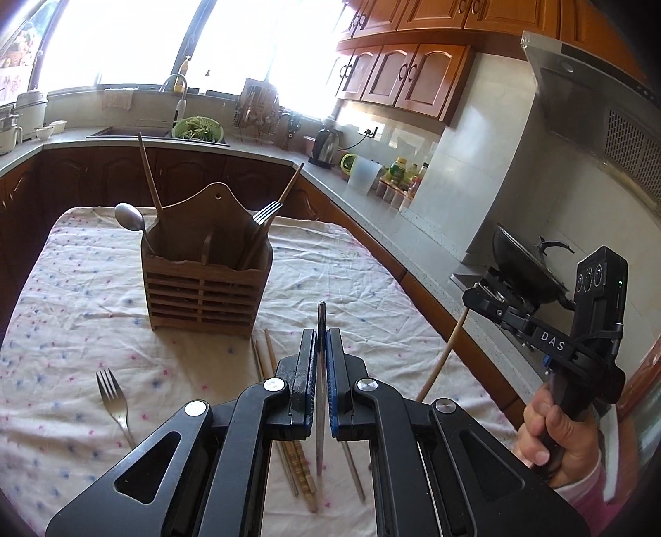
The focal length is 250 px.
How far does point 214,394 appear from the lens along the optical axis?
25.0 cm

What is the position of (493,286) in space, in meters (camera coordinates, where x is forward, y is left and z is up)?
(0.645, -0.538, -0.048)

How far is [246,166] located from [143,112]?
35.17 inches

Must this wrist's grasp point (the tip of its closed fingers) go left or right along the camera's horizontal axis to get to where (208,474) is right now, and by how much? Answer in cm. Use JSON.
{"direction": "left", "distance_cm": 2.9}

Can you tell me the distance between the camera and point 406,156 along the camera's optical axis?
1.299 meters

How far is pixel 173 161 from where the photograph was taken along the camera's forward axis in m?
1.005

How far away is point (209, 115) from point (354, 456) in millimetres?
1823

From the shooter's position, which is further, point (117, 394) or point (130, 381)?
point (130, 381)

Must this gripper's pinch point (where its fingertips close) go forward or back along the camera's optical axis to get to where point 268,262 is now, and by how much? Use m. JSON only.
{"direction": "forward", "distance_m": 0.144}

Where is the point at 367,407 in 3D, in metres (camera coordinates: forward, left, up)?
(0.070, -0.015, -0.042)

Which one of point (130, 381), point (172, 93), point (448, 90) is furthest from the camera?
point (172, 93)

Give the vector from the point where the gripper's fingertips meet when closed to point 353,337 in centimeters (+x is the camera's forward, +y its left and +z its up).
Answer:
(28.3, -5.9, -7.6)

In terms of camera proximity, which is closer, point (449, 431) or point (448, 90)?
point (449, 431)

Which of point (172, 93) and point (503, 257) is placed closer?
point (503, 257)

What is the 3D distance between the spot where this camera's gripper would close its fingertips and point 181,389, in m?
0.212

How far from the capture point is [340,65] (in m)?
1.359

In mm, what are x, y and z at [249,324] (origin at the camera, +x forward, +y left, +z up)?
(324, 90, -71)

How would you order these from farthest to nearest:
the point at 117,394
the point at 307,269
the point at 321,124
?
the point at 321,124 → the point at 307,269 → the point at 117,394

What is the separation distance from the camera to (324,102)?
1.761 meters

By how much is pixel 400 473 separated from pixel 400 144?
1590 millimetres

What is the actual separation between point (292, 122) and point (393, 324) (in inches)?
59.09

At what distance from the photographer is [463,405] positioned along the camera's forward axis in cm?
34.2

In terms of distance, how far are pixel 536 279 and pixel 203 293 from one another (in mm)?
728

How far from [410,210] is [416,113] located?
460mm

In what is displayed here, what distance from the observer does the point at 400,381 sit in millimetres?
361

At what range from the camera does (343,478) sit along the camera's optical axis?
21.1cm

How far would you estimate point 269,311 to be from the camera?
1.306 ft
